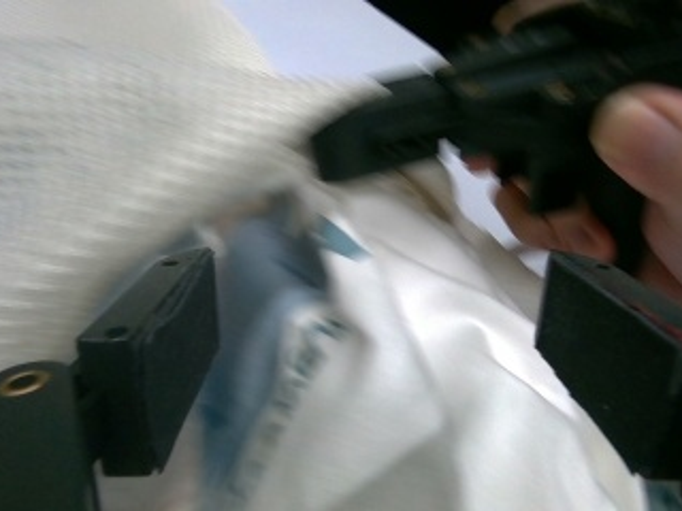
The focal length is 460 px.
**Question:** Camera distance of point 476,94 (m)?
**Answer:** 0.139m.

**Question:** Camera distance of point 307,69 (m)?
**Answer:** 0.378m.

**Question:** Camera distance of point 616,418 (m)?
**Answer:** 0.077m.

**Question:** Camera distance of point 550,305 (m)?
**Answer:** 0.096m.

